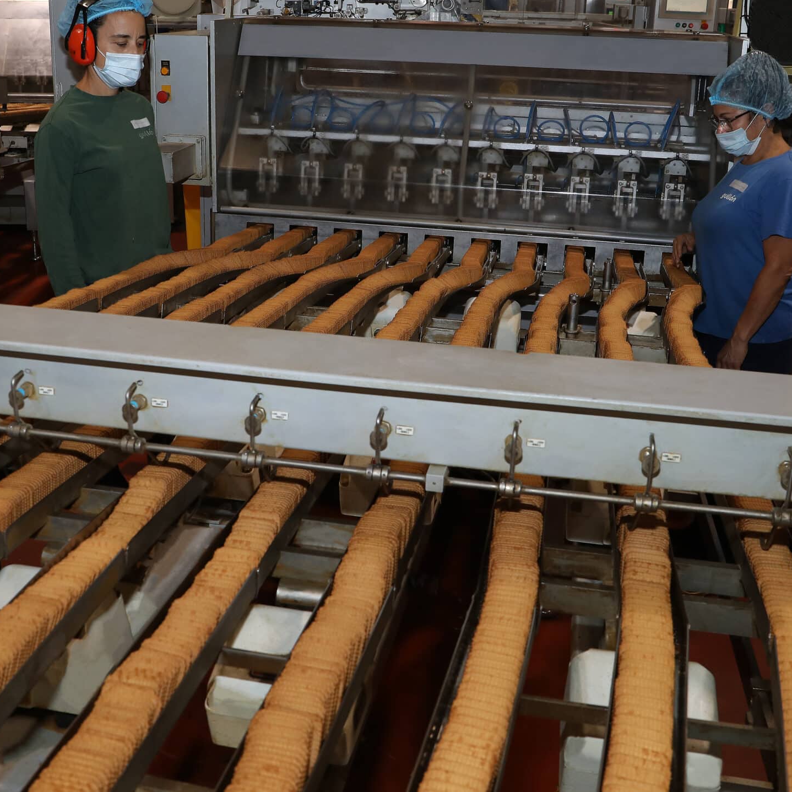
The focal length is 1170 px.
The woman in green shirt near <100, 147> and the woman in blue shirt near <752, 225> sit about 1.54 m from each other.
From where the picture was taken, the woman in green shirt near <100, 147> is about 2.84 m away.
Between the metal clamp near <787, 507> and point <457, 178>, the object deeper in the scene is point <457, 178>.
